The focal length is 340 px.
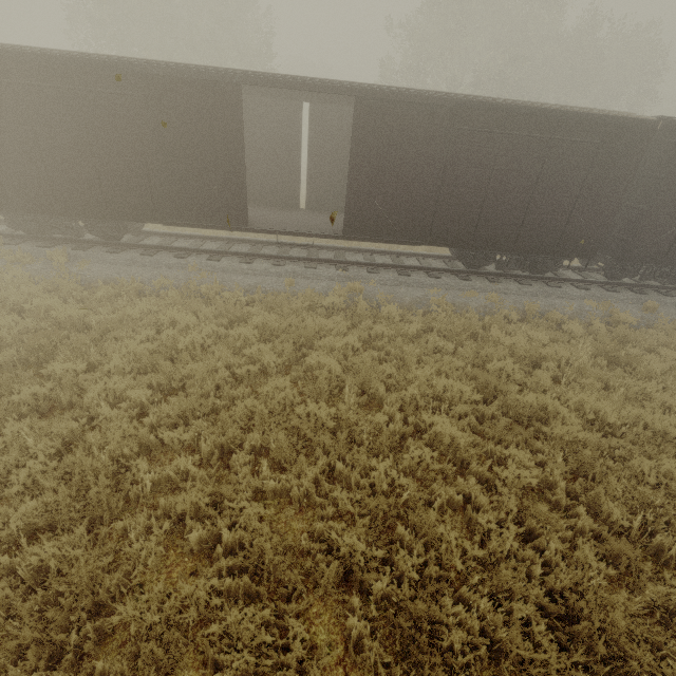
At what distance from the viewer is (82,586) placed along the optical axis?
3.46 metres

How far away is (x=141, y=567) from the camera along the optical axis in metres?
3.55

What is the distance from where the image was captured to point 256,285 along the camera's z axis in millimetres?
9844

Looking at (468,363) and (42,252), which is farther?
(42,252)

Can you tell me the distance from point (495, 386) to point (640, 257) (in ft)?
27.3

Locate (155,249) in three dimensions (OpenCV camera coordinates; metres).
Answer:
(-5.94, -2.88, 11.02)

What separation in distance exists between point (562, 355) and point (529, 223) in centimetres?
431

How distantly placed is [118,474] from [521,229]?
11.3 m

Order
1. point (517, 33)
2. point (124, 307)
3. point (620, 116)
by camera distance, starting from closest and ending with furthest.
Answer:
point (124, 307)
point (620, 116)
point (517, 33)

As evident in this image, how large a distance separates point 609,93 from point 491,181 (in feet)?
102

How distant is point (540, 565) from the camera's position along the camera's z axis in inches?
156

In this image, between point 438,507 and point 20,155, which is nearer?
point 438,507

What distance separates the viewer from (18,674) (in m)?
2.86

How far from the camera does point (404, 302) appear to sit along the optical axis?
32.7ft

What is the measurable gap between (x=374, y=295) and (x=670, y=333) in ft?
27.9

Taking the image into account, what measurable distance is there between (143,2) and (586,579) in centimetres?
3412

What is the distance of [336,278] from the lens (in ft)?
35.1

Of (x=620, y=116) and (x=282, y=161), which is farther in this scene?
(x=282, y=161)

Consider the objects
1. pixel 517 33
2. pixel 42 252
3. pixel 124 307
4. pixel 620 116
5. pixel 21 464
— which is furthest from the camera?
pixel 517 33

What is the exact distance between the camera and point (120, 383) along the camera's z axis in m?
5.93

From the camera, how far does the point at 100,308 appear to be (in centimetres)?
777
